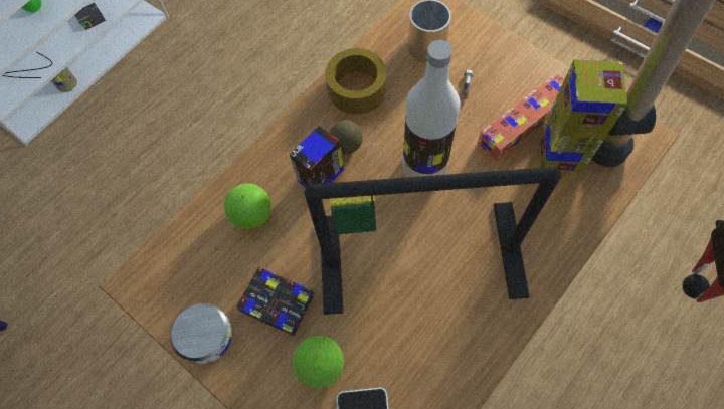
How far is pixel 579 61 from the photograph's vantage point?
82.7 cm

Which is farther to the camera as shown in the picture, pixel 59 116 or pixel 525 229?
pixel 59 116

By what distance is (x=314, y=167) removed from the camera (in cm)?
89.9

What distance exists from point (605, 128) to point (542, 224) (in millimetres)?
184

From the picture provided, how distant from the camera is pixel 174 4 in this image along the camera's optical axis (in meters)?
2.342

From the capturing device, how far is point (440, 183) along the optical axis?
0.679m

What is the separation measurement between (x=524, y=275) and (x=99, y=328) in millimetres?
1425

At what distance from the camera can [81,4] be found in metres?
1.972

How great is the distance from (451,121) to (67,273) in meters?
1.547

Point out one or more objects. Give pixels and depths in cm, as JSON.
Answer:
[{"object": "ball", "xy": [695, 285], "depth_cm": 73.3}, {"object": "sponge", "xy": [353, 214], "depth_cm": 75.3}, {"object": "box", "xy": [582, 114], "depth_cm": 82.7}]

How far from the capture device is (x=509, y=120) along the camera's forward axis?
0.985 m

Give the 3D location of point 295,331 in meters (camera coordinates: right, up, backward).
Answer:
(-0.100, -0.190, -0.884)

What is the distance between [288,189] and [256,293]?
19.2 cm

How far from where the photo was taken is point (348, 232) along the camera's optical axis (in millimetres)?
808

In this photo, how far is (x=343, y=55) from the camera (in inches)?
40.90

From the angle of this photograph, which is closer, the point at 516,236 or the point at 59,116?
the point at 516,236

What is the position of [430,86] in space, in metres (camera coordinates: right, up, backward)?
(0.091, 0.154, -0.772)

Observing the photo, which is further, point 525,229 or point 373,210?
point 525,229
